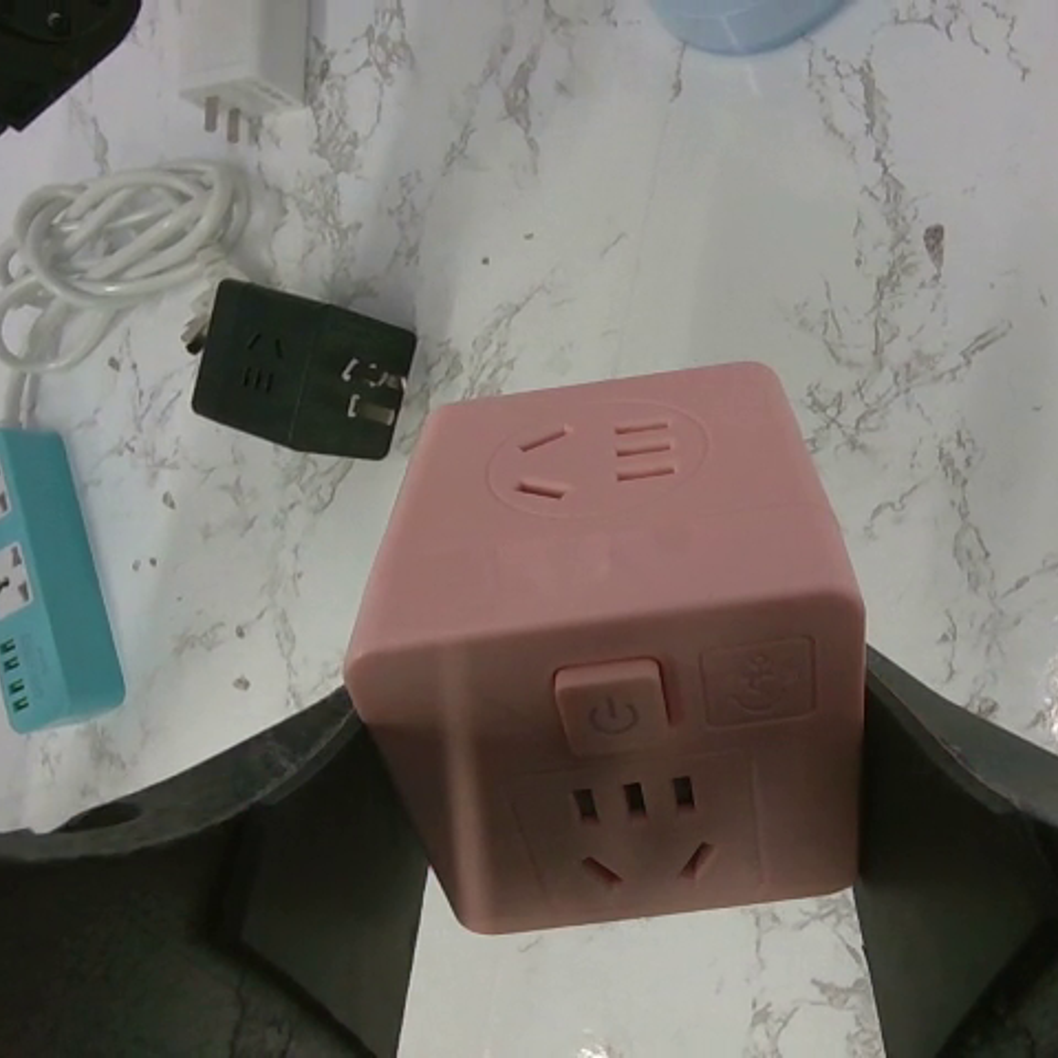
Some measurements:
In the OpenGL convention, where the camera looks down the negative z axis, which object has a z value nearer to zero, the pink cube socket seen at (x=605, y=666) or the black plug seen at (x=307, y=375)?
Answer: the pink cube socket
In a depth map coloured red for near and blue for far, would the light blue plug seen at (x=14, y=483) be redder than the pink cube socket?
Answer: no
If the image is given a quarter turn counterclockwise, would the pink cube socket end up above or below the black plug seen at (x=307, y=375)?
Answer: above
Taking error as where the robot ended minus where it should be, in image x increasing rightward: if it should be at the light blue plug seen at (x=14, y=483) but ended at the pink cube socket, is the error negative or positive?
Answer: positive
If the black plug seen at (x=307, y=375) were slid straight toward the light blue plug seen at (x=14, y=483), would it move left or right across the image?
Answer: left
